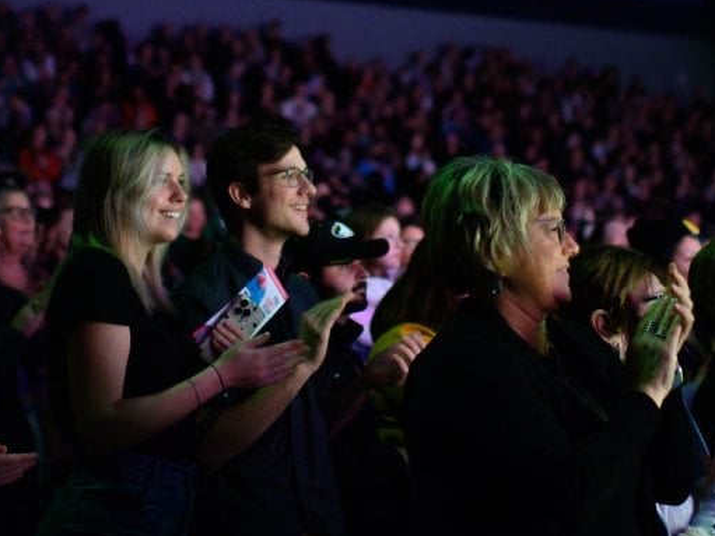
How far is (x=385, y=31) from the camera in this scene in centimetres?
1617

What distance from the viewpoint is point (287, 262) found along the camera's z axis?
300cm

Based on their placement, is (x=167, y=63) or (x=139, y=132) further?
(x=167, y=63)

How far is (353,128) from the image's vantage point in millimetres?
13097

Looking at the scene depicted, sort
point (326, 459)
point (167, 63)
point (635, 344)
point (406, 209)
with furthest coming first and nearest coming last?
point (167, 63) > point (406, 209) > point (326, 459) > point (635, 344)

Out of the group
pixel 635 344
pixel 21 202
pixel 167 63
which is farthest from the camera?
pixel 167 63

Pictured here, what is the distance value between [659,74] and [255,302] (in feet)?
52.2

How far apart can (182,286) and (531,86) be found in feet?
43.6

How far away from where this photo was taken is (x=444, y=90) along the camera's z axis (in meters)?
15.1

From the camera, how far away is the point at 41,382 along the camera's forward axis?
11.5 feet

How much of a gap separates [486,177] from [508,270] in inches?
6.4

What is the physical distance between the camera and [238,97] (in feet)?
42.4

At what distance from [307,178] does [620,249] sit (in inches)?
29.6

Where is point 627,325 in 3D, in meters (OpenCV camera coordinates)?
(0.59, 0.13, 3.21)

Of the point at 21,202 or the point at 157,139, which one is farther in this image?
the point at 21,202

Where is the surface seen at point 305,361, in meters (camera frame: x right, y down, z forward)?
(-0.09, 0.16, 2.51)

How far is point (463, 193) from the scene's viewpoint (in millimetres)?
2414

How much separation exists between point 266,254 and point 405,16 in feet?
44.8

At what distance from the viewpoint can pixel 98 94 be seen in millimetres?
12044

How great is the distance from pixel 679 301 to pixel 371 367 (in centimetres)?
80

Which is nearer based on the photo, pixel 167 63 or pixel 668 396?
pixel 668 396

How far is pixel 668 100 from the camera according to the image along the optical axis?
657 inches

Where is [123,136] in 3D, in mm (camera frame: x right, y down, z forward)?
(-430, -242, 2650)
